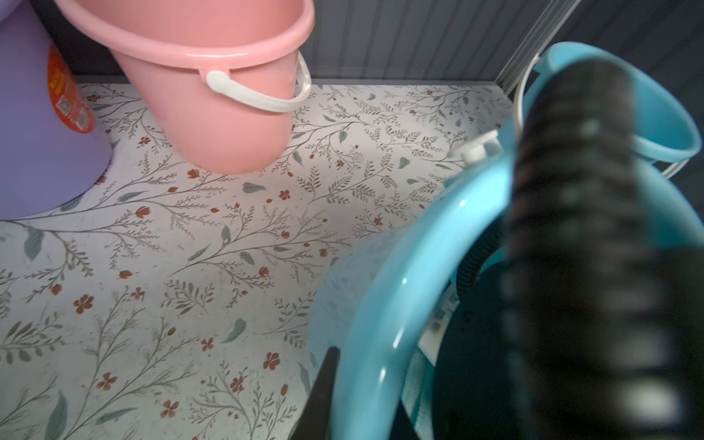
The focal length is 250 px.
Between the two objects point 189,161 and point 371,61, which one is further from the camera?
point 371,61

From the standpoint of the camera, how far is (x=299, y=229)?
0.34 m

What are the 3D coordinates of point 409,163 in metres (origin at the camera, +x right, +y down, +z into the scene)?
(0.104, -0.095, 0.445)

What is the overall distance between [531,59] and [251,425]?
875mm

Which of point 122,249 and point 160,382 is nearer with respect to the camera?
point 160,382

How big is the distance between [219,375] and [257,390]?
41mm

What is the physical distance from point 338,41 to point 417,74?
22.0 cm

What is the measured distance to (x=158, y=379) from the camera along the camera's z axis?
23.5 centimetres

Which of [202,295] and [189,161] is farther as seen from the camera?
[189,161]

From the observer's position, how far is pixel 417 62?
575 mm

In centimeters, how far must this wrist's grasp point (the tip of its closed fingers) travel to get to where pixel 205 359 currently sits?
23.0

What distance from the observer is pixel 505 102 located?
0.61 metres

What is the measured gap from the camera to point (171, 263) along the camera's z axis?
0.935 ft

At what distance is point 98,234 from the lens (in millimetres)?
283

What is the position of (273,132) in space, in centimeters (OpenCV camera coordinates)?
(-9.9, -10.4, 31.4)

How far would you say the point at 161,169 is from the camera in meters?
0.34

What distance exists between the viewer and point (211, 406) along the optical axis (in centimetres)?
23.4

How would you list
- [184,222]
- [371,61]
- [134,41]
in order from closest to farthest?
[134,41] → [184,222] → [371,61]

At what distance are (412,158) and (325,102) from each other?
0.19 m

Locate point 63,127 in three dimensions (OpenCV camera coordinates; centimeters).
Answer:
(-29.1, -8.7, 24.8)

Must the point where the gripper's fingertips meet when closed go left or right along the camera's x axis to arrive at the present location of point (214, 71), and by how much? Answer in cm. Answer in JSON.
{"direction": "left", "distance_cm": 10.9}

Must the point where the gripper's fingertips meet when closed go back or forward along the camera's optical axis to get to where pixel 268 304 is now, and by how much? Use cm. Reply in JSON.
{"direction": "forward", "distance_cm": 19.1}

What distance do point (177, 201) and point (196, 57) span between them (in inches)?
7.66

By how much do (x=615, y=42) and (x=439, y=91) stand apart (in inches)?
13.08

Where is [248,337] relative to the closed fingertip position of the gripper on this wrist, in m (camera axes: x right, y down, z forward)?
(-0.111, 0.069, 0.171)

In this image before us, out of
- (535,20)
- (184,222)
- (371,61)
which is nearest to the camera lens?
(184,222)

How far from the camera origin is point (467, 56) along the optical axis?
600mm
